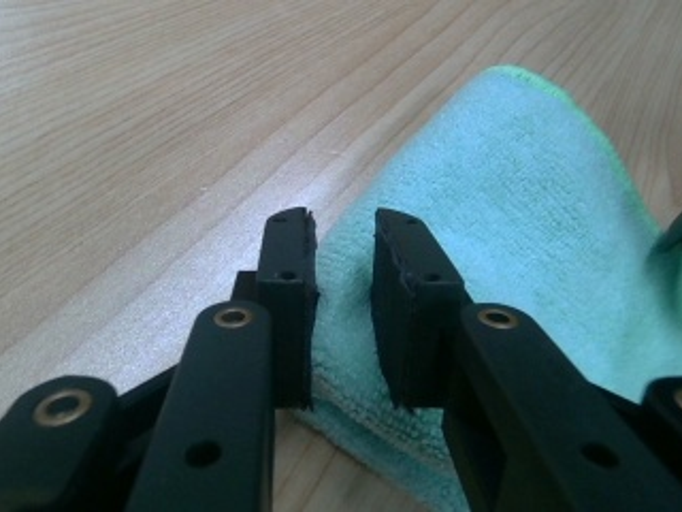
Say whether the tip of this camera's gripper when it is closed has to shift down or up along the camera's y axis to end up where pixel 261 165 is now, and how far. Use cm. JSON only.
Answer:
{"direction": "up", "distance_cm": 3.5}

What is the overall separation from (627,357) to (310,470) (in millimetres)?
87

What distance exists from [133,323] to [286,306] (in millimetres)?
55

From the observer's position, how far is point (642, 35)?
0.25 metres

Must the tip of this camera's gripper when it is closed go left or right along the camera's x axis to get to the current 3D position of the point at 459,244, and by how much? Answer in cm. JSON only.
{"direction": "right", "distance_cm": 2.5}

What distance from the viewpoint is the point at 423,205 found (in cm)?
11.1

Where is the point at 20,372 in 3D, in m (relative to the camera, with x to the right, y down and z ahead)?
(-0.072, 0.026, 0.099)

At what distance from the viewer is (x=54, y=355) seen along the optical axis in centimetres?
10.2

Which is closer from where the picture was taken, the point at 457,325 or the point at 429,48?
the point at 457,325

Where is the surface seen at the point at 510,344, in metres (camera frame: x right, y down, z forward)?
(0.024, 0.013, 0.068)

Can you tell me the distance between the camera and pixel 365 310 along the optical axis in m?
0.10

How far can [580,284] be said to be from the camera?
0.13 meters

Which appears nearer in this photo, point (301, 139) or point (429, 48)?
point (301, 139)

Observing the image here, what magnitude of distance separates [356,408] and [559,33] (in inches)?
8.75

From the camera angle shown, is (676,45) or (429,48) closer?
(429,48)

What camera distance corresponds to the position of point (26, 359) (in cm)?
10.0

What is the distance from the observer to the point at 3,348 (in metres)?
0.10

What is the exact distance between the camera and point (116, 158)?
0.13 m

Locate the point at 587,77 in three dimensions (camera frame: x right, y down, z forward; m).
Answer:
(0.113, -0.082, 0.219)

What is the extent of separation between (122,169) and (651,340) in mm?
155

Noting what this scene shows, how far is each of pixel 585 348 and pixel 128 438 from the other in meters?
0.11

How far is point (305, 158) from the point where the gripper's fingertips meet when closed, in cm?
5.5

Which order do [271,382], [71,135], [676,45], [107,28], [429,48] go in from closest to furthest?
[271,382], [71,135], [107,28], [429,48], [676,45]

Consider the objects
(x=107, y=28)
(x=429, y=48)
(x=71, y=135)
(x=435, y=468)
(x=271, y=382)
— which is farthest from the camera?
(x=429, y=48)

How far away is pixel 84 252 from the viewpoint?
0.378 ft

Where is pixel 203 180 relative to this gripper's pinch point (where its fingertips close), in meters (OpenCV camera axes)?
(-0.044, -0.029, 0.022)
